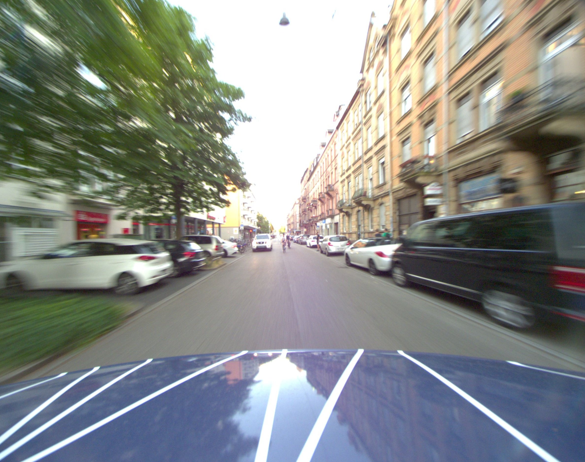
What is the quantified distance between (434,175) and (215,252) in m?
12.6

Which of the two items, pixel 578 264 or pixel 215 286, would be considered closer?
pixel 578 264

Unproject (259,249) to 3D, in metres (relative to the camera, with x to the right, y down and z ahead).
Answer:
(-3.29, 1.81, 21.81)

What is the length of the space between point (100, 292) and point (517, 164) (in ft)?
44.0

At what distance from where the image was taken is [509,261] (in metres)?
3.57

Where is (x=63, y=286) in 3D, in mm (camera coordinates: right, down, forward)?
(-5754, 1386, 5402)

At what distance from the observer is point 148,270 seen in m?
5.90

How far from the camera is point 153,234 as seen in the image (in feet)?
65.7

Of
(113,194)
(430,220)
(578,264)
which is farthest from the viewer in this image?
(430,220)

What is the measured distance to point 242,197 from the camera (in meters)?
49.3

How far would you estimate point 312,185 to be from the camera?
179ft

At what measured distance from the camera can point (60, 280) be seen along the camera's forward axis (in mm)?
5390

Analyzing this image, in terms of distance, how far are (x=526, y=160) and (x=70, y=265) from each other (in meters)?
13.9

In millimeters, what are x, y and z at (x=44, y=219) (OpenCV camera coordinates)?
(-11544, -537, 10083)

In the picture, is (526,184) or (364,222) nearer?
(526,184)

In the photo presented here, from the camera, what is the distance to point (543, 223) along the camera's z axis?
3201mm

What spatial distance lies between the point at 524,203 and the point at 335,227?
992 inches

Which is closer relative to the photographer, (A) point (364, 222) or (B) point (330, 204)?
(A) point (364, 222)

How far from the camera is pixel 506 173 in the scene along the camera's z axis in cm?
838

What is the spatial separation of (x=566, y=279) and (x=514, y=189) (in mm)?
6792

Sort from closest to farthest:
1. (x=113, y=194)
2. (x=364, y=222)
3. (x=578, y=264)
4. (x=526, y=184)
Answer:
(x=578, y=264) → (x=526, y=184) → (x=113, y=194) → (x=364, y=222)

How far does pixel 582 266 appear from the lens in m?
2.83

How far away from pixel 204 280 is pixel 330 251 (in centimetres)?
928
